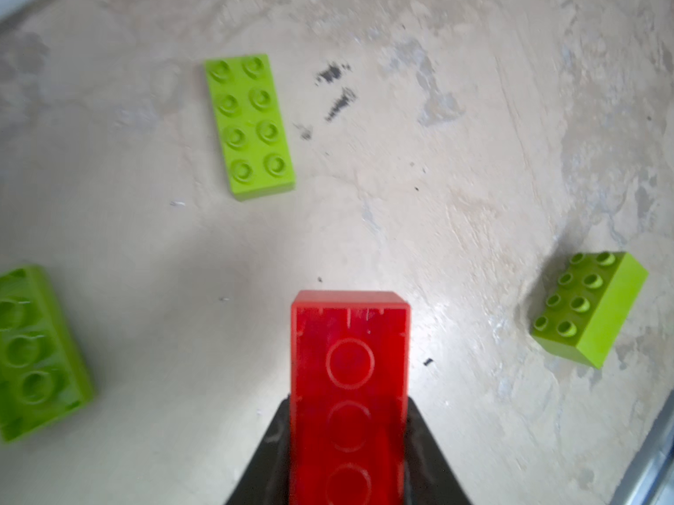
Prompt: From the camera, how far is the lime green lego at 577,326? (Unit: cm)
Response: It's 17cm away.

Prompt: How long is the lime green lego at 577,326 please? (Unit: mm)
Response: About 65mm, I think.

